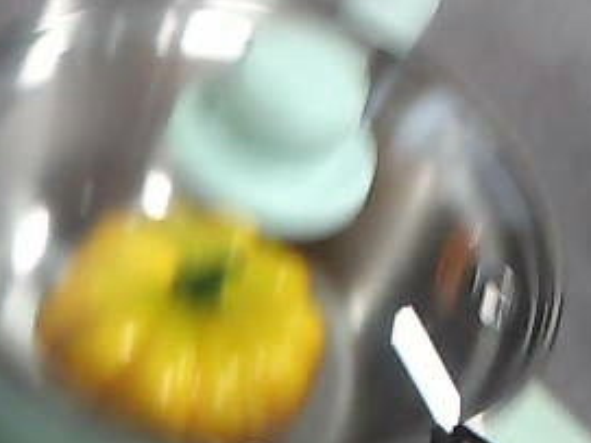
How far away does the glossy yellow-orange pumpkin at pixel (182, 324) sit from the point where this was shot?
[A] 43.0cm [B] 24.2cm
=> [B]
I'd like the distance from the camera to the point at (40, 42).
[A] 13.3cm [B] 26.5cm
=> [B]
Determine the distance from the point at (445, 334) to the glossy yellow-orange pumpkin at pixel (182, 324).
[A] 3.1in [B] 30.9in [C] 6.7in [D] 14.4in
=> [A]
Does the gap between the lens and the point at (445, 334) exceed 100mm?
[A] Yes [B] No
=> [A]
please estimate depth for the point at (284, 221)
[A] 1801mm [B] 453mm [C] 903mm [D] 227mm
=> [D]
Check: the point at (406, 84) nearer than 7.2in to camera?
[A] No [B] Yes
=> [A]
